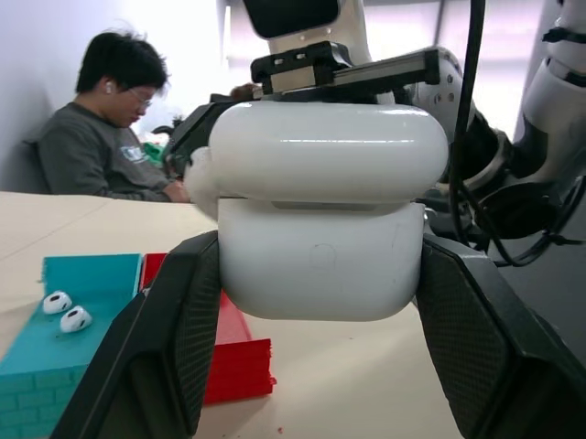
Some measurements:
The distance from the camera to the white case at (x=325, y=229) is 8.3 cm.
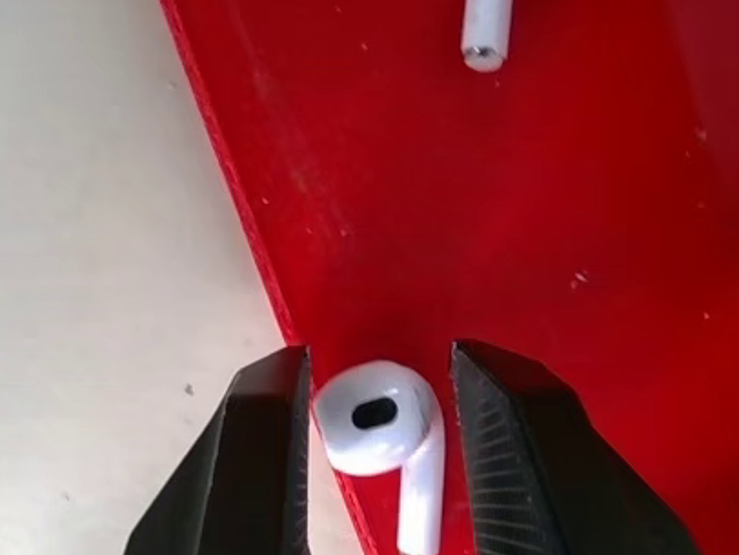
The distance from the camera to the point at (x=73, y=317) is 12.0 cm.
